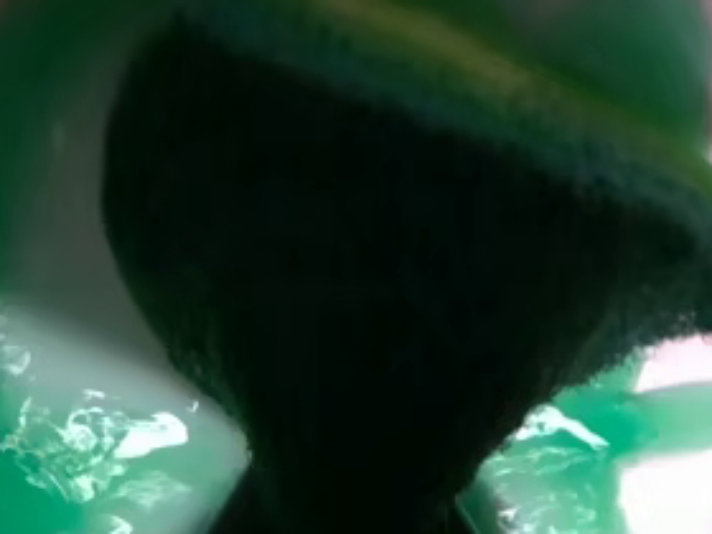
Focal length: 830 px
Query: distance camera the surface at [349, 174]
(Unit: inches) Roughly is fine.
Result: 3 inches
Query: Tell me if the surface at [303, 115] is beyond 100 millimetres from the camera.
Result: no
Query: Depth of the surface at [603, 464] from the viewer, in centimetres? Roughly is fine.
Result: 11 centimetres
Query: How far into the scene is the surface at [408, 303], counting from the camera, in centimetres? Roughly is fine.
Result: 8 centimetres
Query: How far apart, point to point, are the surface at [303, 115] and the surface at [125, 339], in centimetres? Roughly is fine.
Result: 3 centimetres
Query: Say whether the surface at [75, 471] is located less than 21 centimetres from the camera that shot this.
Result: yes
